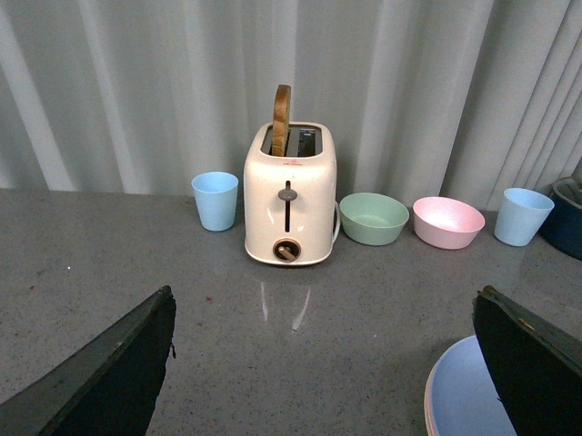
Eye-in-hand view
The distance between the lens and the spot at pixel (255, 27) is 59.9 centimeters.
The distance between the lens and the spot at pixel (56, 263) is 55.2 centimeters.
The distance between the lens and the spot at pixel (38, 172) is 75.0 centimeters.
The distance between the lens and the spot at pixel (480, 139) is 65.1 centimeters.
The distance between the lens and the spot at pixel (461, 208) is 66.6 centimeters.
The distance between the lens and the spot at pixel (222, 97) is 64.4 centimeters.
